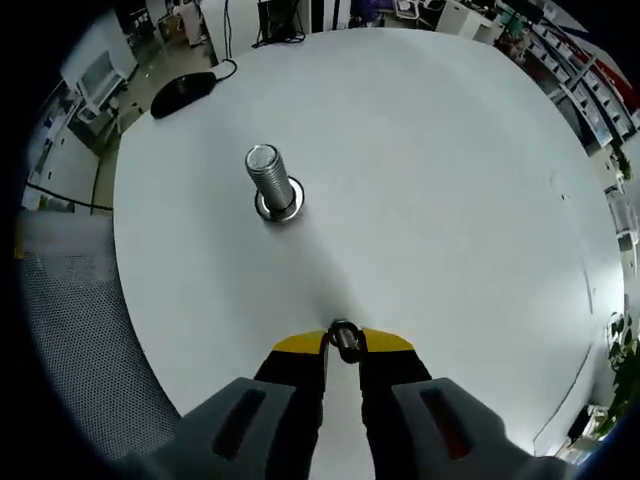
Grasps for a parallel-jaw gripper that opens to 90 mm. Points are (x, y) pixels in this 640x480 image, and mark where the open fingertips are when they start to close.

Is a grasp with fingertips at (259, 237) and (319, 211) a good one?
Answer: No

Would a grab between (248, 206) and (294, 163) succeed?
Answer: Yes

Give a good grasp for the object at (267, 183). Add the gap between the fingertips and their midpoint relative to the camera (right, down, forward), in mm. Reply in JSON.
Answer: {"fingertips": [[245, 200], [304, 171]], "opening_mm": 40, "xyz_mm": [-35, -30, 120]}

